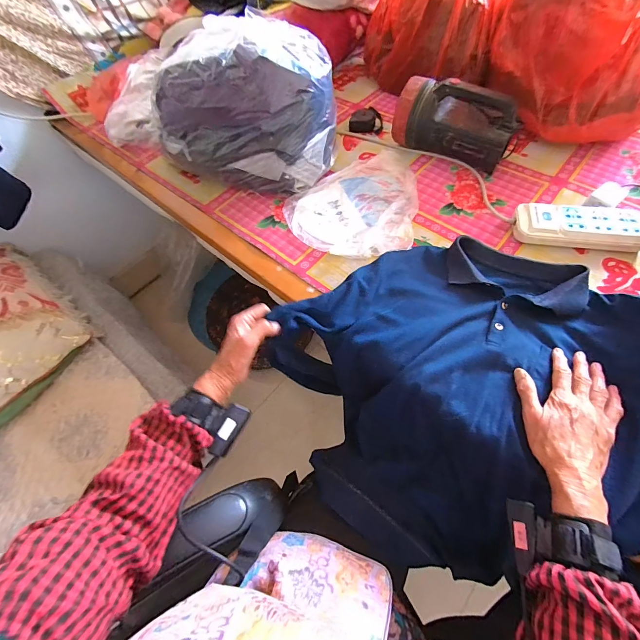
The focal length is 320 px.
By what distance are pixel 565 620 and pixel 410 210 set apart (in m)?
0.578

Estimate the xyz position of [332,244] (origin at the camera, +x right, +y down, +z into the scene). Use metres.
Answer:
(0.026, -0.140, 0.584)

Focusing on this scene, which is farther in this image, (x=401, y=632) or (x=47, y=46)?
(x=47, y=46)

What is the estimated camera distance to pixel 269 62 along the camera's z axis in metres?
0.529

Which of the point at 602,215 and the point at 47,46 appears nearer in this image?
the point at 602,215

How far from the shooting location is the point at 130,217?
1.299 metres

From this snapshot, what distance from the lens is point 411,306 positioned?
1.657 ft

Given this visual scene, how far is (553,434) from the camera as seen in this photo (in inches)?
14.38

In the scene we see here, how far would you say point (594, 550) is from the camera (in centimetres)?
29.0

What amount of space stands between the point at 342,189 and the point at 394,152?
163 mm

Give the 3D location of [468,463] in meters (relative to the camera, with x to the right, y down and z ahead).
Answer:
(0.224, 0.213, 0.483)

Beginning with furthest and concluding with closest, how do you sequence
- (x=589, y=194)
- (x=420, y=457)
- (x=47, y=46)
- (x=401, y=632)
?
(x=47, y=46)
(x=589, y=194)
(x=420, y=457)
(x=401, y=632)

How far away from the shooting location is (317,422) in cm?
115.1

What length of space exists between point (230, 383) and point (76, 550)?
221mm

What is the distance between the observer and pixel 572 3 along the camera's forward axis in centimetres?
48.9

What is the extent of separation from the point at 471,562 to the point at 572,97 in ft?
2.698

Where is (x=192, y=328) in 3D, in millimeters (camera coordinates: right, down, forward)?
(-516, 28, 1366)

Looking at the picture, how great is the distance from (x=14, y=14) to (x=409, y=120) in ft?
3.302

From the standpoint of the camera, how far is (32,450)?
75.0 cm

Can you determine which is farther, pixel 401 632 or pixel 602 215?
pixel 602 215

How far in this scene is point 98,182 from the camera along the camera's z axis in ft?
3.796

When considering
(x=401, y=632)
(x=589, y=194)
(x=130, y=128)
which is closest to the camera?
(x=401, y=632)

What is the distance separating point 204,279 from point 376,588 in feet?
3.959
